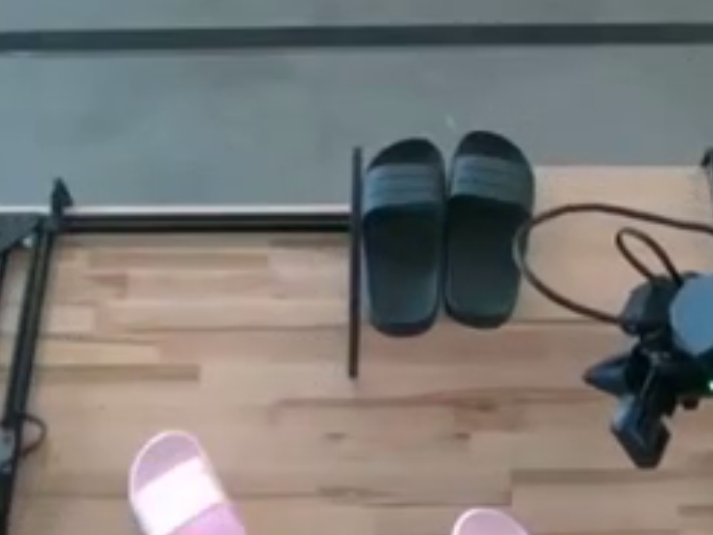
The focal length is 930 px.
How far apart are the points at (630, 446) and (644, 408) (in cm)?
3.2
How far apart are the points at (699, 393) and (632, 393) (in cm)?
5.7
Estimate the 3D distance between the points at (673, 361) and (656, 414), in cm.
4.4
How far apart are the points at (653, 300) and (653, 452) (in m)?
0.12
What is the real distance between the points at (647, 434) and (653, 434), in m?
0.008
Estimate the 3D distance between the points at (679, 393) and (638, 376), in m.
0.04
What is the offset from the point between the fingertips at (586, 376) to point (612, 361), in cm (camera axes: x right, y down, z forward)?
1.7, -1.4, -2.6
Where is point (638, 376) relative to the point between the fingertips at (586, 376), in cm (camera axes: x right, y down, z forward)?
2.7, -0.2, -7.1
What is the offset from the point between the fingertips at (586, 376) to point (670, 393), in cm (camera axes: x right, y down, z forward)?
4.9, 1.2, -8.4
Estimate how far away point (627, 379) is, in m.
0.77
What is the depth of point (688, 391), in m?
0.75
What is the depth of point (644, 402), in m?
0.73
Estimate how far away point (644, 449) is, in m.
0.73
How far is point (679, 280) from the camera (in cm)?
81.4
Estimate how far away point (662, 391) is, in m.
0.76
